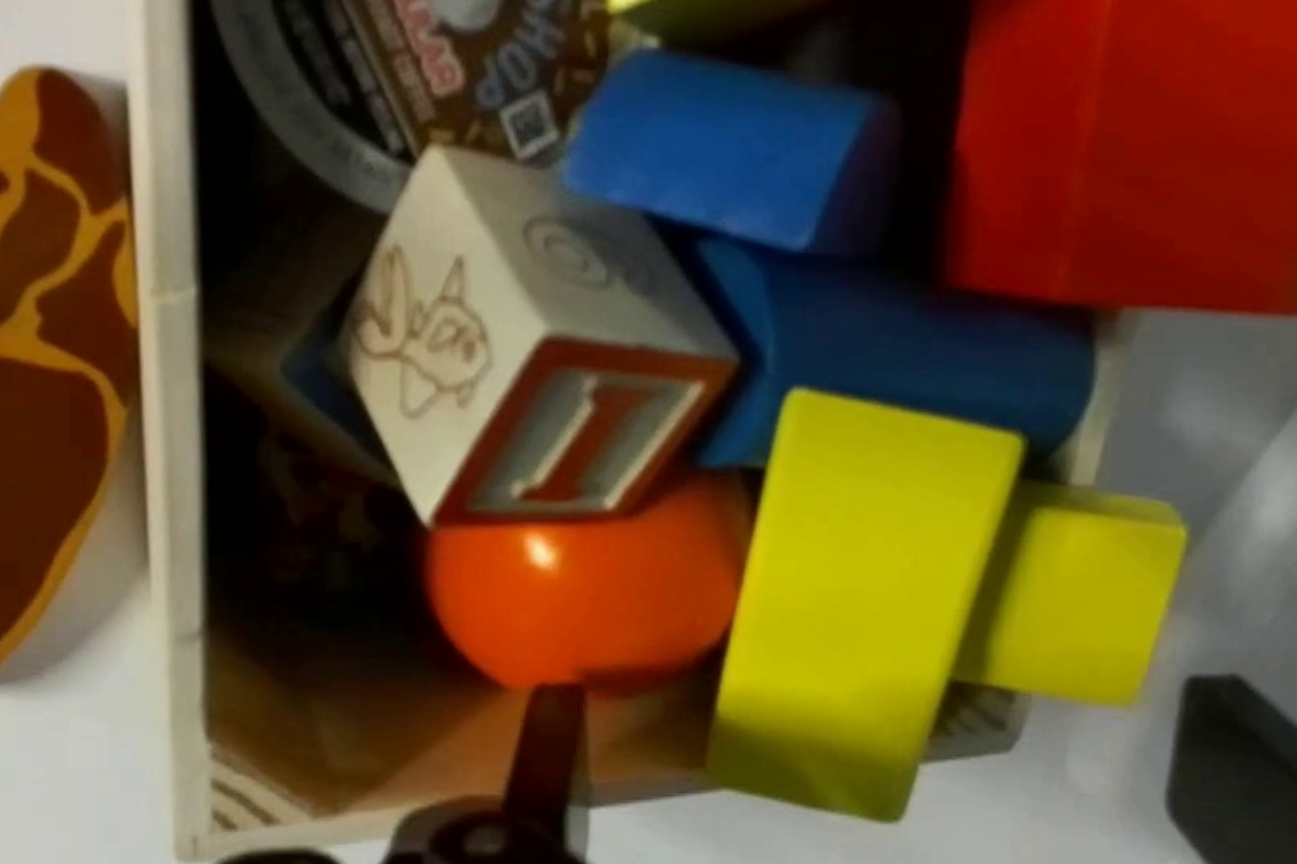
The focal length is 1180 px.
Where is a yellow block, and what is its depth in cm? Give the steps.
Location: (887, 491)
Edge pixels: (744, 581), (962, 631)
Size in the image = √((962 − 744)² + (631 − 581)²) = 224 px
Physical size ≈ 2.9 cm
Depth = focal length × physical size ÷ size in the image = 1180 × 2.9 ÷ 224 = 15.3 cm
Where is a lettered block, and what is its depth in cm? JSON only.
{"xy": [536, 351], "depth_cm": 11.7}
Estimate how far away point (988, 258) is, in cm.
14.3
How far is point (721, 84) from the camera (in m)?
0.129
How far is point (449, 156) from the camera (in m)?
0.126
